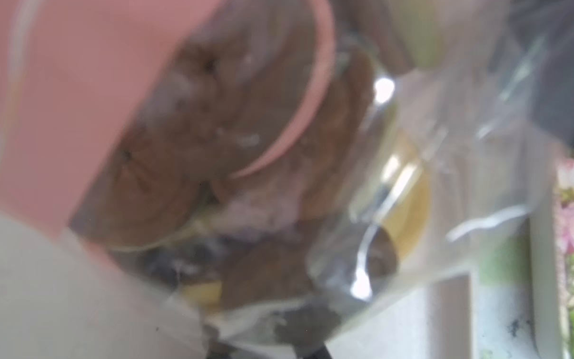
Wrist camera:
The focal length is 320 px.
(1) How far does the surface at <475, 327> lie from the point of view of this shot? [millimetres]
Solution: 115 mm, roughly.
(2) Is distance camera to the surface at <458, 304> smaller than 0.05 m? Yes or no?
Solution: No
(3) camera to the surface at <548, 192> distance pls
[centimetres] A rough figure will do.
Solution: About 11 cm.
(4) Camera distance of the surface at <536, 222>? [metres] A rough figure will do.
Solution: Looks like 0.11 m.
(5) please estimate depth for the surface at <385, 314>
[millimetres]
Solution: Estimated at 108 mm.
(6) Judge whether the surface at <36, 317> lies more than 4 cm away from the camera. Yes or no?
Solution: Yes
